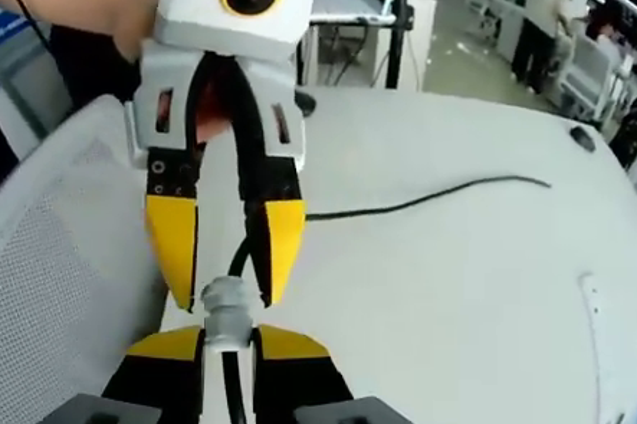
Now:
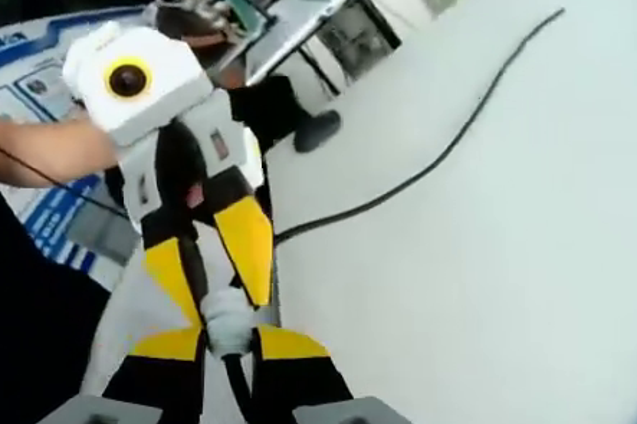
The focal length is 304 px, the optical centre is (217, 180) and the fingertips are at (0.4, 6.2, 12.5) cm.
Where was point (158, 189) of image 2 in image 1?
[185, 124]
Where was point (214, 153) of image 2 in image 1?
[275, 130]
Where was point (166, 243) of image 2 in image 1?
[181, 201]
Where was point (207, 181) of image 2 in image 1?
[261, 157]
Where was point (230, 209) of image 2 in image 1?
[281, 204]
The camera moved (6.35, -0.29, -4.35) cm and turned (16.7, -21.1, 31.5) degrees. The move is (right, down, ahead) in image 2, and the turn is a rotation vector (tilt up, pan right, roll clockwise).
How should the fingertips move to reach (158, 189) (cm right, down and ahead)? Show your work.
In image 1: (185, 124)
Lens distortion: small
With the camera's turn undone = (185, 124) rotated by (-16.7, 21.1, -31.5) degrees = (293, 204)
Disparity in x = 293 - 158 = 135 px
Pixels from centre = 293 - 217 = 76 px
Depth = (focal length · move right - pixels from centre · move ahead) / disparity = (304 · 6.35 - 76 · (-4.35)) / 135 = (1930.4 - (-330.6)) / 135 = 2261 / 135 = 16.7 cm
Right of the camera = (x - centre x) · depth / focal length = (158 - 217) · 16.7 / 304 = -3.2 cm
Down from the camera = (y - centre y) · depth / focal length = (189 - 180) · 16.7 / 304 = 0.5 cm
Offset = (right, down, depth) - fingertips = (-3.2, 0.5, 16.7) - (0.4, 6.2, 12.5) = (-3.6, -5.7, 4.2) cm
Between the fingers? no
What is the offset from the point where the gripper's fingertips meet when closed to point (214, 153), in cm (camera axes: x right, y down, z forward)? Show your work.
In image 1: (275, 130)
Lens distortion: small
With the camera's turn undone = (275, 130) rotated by (-16.7, 21.1, -31.5) degrees = (382, 156)
Disparity in x = 382 - 214 = 168 px
Pixels from centre = 382 - 217 = 165 px
Depth = (focal length · move right - pixels from centre · move ahead) / disparity = (304 · 6.35 - 165 · (-4.35)) / 168 = (1930.4 - (-717.75)) / 168 = 2648.15 / 168 = 15.8 cm
Right of the camera = (x - centre x) · depth / focal length = (214 - 217) · 15.8 / 304 = -0.2 cm
Down from the camera = (y - centre y) · depth / focal length = (153 - 180) · 15.8 / 304 = -1.4 cm
Offset = (right, down, depth) - fingertips = (-0.2, -1.4, 15.8) - (0.4, 6.2, 12.5) = (-0.6, -7.6, 3.3) cm
Between the fingers? no
